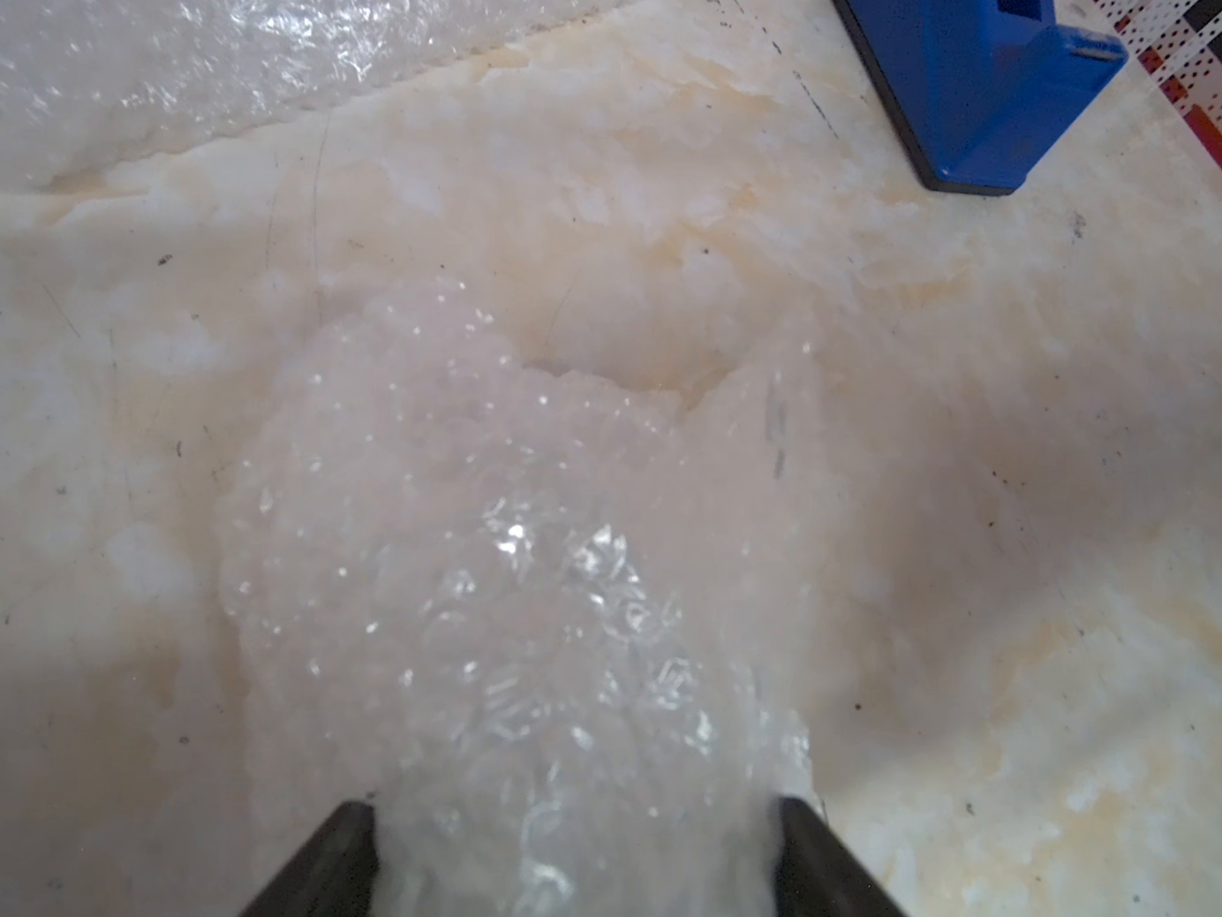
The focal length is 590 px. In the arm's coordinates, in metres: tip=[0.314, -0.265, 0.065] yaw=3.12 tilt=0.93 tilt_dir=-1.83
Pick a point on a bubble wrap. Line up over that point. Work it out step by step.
Bubble wrap: at (31, 76)
Going straight down, the gripper lands at: (497, 815)
Offset right in the image ~ -0.121 m
Offset up in the image ~ 0.141 m
Image right, in the arm's axes = (cos(yaw), sin(yaw)) = (cos(3.12), sin(3.12)) = (-1.000, 0.022)
Image up, in the arm's axes = (-sin(yaw), cos(yaw)) = (-0.022, -1.000)
Move = offset right * image right + offset up * image up = -0.121 * (-1.000, 0.022) + 0.141 * (-0.022, -1.000) = (0.118, -0.144) m
Target = tip + move = (0.314, -0.265) + (0.118, -0.144) = (0.432, -0.409) m
Distance to move = sqrt(0.118**2 + (-0.144)**2) = 0.186 m
Lined up before moving (within 0.02 m)? 0.186 >= 0.02, so no
